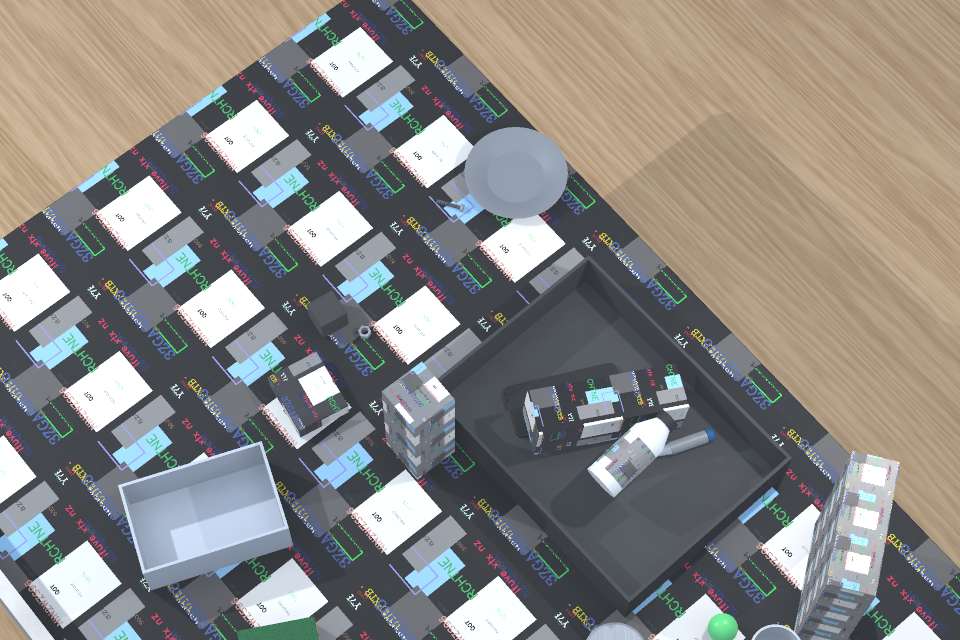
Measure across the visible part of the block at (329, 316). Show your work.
Actual span ≈ 5.2 cm
Opposite edges: (319, 298), (337, 330)
Span in the image = √((337 − 319)² + (330 − 298)²) = 37 px
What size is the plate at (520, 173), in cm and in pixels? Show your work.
Actual span ≈ 14.8 cm
Opposite edges: (465, 173), (567, 173)
Span in the image = 567 − 465 = 102 px
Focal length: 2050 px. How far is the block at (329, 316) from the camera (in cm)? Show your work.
Depth = focal length × actual span ÷ span in the image = 2050 × 5.2 ÷ 37 = 288.1 cm
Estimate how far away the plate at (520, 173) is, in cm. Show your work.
Depth = focal length × actual span ÷ span in the image = 2050 × 14.8 ÷ 102 = 297.5 cm
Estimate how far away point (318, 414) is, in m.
2.816
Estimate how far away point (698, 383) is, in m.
2.832
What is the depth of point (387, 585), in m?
2.749
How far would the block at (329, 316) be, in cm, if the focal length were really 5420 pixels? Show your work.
Depth = focal length × actual span ÷ span in the image = 5420 × 5.2 ÷ 37 = 761.7 cm
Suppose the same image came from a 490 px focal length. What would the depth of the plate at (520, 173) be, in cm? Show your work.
Depth = focal length × actual span ÷ span in the image = 490 × 14.8 ÷ 102 = 71.1 cm
